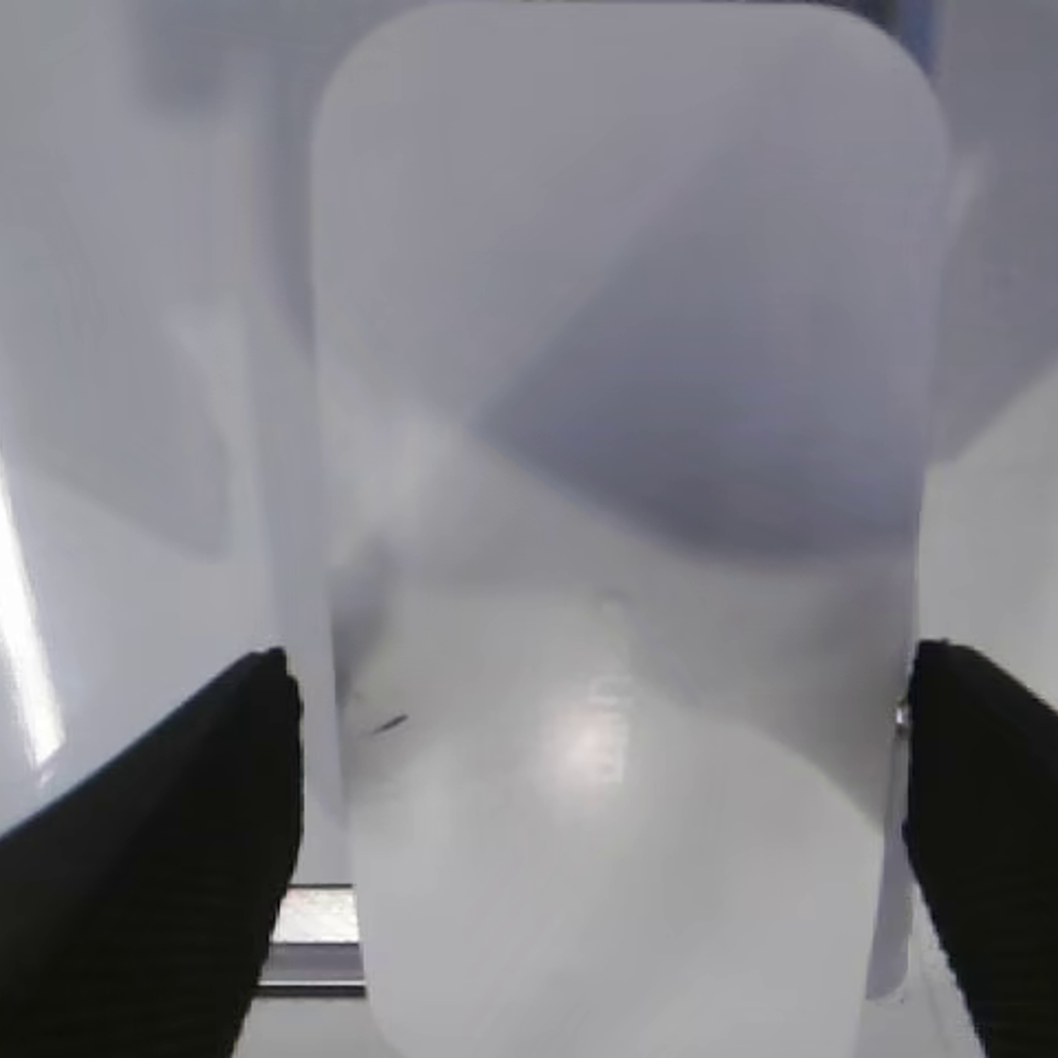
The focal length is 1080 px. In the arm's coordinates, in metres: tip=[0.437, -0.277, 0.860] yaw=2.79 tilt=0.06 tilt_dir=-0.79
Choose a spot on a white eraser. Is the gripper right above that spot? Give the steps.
White eraser: pixel (629, 552)
Where the gripper would land: (598, 715)
Error right in the image ≈ 0.003 m
Error up in the image ≈ 0.020 m
Image right, in the arm's axes = (cos(yaw), sin(yaw)) = (cos(2.79), sin(2.79)) = (-0.939, 0.344)
Image up, in the arm's axes = (-sin(yaw), cos(yaw)) = (-0.344, -0.939)
Move = error right × image right + error up × image up = 0.003 × (-0.939, 0.344) + 0.020 × (-0.344, -0.939) = (-0.010, -0.018) m
Target = tip + move = (0.437, -0.277) + (-0.010, -0.018) = (0.427, -0.295) m
Length of the move = √((-0.010)² + (-0.018)²) = 0.021 m
Lined up (within 0.02 m)? 0.021 ≥ 0.02, so no
